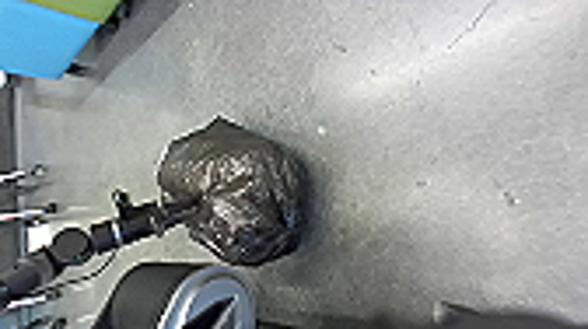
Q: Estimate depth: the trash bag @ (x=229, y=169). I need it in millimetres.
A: 595 mm
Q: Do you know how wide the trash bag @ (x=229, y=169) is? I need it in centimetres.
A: 23.3 cm
